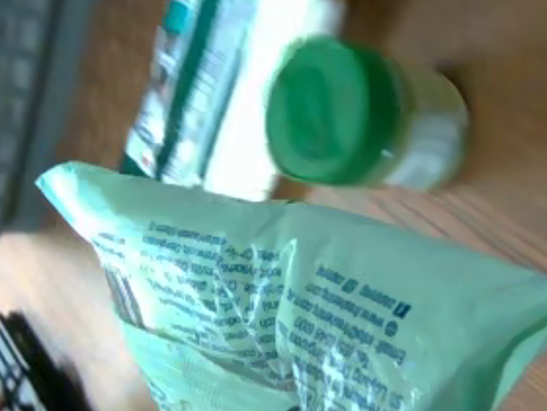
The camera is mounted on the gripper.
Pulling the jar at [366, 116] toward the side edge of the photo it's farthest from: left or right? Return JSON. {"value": "left"}
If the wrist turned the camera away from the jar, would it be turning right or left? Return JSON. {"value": "left"}
